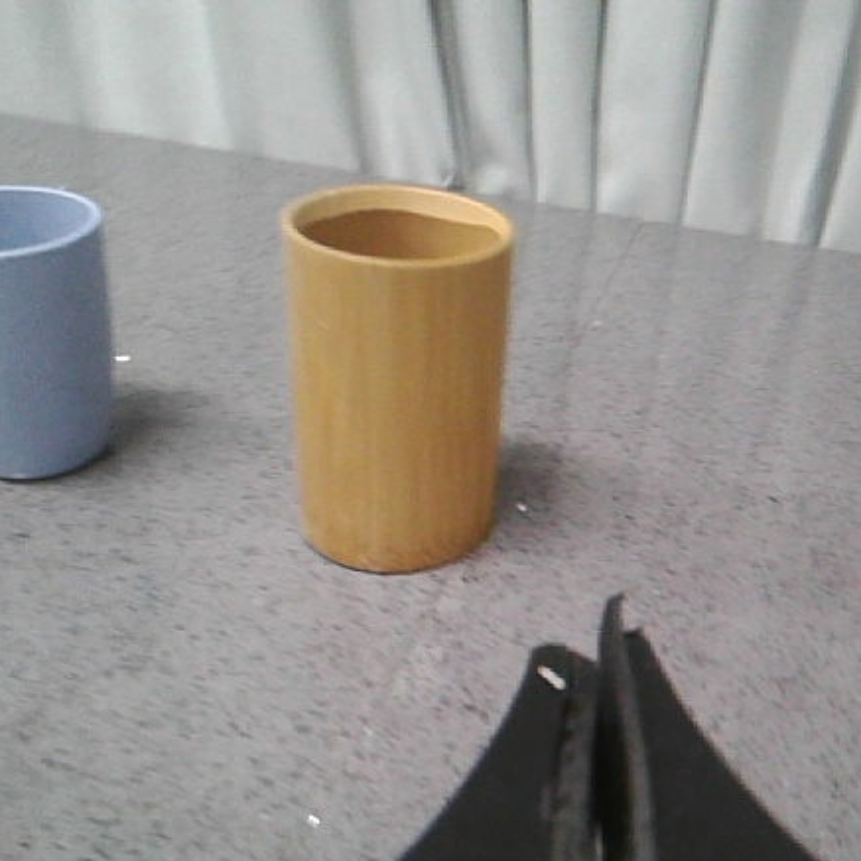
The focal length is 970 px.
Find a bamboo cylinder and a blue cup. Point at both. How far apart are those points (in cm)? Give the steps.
Bamboo cylinder: pixel (398, 270), depth ≈ 31.3 cm
Blue cup: pixel (32, 333), depth ≈ 37.1 cm
Offset in the image plane ≈ 15.0 cm
Depth offset = 37.1 − 31.3 = 5.8 cm
Distance = √(offset in the image plane² + depth offset²) = √(15.0² + 5.8²) = 16.1 cm
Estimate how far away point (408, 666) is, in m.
0.339
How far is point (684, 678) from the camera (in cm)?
34.6
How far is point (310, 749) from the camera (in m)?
0.306
